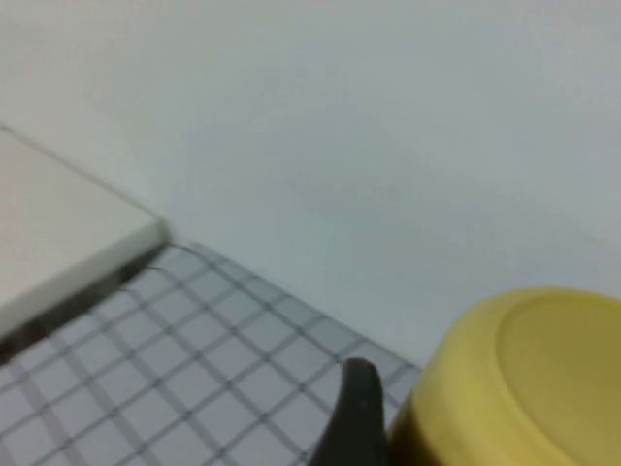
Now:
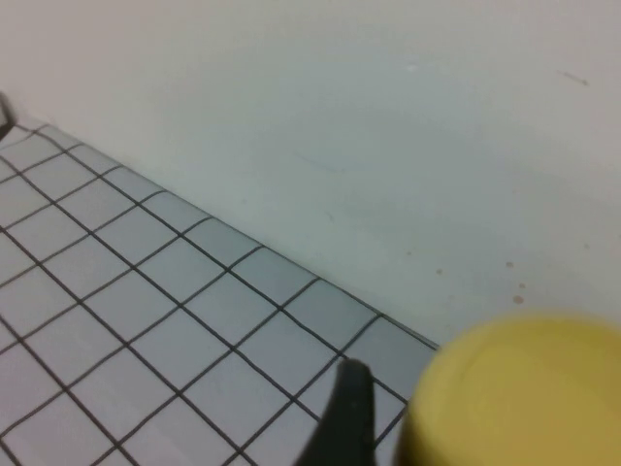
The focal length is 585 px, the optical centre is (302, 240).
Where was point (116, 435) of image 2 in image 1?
out of view
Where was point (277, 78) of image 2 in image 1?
[386, 225]
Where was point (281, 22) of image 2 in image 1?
[390, 193]
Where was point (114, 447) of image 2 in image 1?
out of view
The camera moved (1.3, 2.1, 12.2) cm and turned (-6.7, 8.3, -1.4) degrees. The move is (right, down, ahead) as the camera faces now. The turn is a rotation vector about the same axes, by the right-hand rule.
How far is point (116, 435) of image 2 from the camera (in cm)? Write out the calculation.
In image 1: out of view, so can't triangulate
Depth by eye ≈ 27.8 cm
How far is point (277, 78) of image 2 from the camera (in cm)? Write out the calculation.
In image 1: (386, 225)
Lens distortion: small
Corrected for the turn = (386, 225) rotated by (6.7, -8.3, 1.4) degrees = (302, 157)
Disparity in y = 157 − 78 = 79 px
Pixels from centre = 157 − 240 = -83 px
Depth = (focal length × move down − pixels from centre × move ahead) ÷ disparity = (585 × 2.1 − (-83) × 12.2) ÷ 79 = (1228.5 − (-1012.6)) ÷ 79 = 2241.1 ÷ 79 = 28.4 cm
